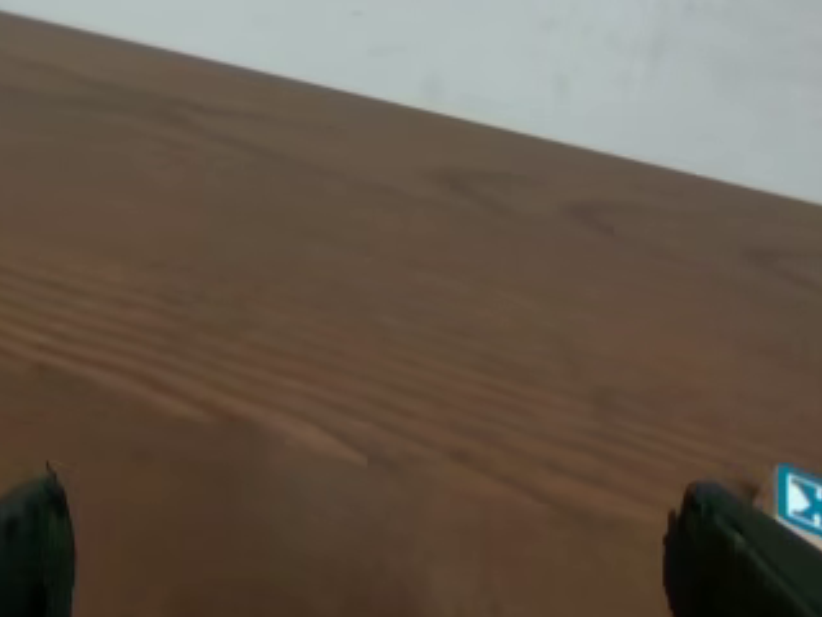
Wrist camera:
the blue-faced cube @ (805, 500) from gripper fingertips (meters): 0.268
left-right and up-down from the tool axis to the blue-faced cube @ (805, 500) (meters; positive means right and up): 0.158, -0.149
